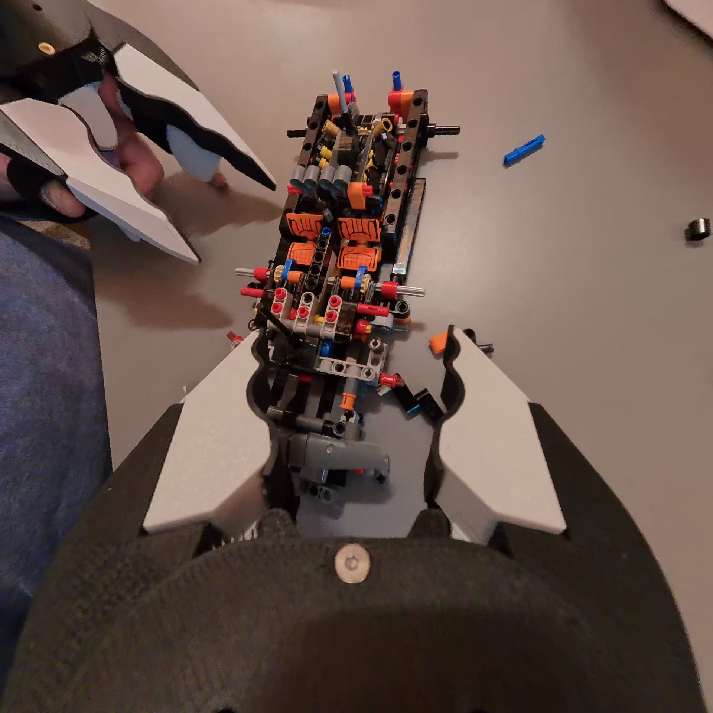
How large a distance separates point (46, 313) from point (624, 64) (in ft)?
1.33

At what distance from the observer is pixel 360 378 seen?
15.3cm

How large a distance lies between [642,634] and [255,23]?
0.44m

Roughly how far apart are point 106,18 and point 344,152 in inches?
6.24

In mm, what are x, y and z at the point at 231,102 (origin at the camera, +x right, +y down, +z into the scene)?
(-108, -220, 259)

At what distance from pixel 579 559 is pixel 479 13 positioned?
328mm

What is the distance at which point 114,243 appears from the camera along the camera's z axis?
0.26 meters

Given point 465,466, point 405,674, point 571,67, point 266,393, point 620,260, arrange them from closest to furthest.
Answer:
point 405,674
point 465,466
point 266,393
point 620,260
point 571,67

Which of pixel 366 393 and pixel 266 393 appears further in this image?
pixel 366 393

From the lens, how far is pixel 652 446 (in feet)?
0.45

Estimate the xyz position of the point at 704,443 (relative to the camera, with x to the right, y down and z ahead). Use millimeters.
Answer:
(156, 39, 134)

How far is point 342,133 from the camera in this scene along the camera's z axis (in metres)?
0.17

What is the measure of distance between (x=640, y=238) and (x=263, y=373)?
202 mm

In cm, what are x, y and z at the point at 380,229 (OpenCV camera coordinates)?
(1.3, -7.0, 16.5)

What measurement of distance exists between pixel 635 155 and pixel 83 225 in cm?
42.2

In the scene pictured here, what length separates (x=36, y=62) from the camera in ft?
0.49

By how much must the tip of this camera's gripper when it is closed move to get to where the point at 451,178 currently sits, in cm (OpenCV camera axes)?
(6.1, -10.0, 4.0)

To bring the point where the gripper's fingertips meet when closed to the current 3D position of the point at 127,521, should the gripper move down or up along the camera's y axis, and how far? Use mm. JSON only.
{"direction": "down", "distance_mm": 47}

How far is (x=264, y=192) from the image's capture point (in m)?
0.23

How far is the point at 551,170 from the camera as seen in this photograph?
0.18 meters

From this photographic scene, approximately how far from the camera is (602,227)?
16.4cm

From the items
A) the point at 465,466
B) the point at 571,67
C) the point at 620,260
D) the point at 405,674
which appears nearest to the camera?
the point at 405,674

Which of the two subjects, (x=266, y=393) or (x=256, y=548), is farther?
(x=266, y=393)

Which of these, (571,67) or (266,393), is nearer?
(266,393)

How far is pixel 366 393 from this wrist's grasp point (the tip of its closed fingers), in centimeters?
4.4

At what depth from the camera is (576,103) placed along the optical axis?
183 mm

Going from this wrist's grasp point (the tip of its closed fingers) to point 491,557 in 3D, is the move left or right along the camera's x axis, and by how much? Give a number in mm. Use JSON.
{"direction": "right", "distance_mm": 22}
